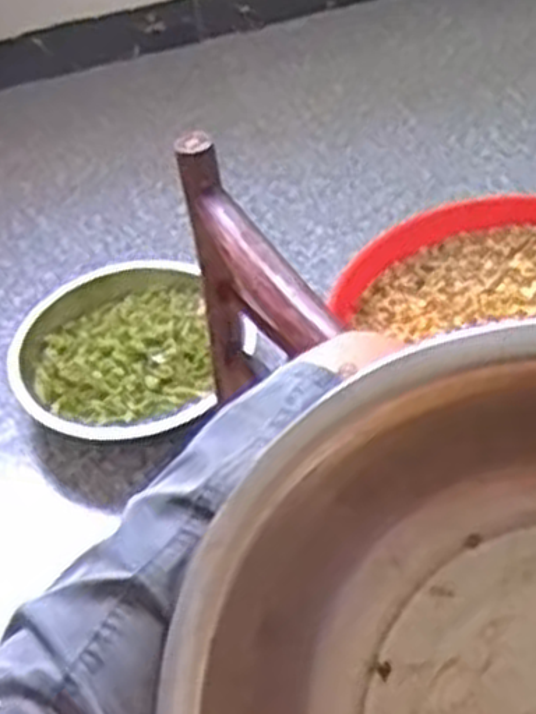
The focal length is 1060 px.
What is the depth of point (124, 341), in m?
1.194
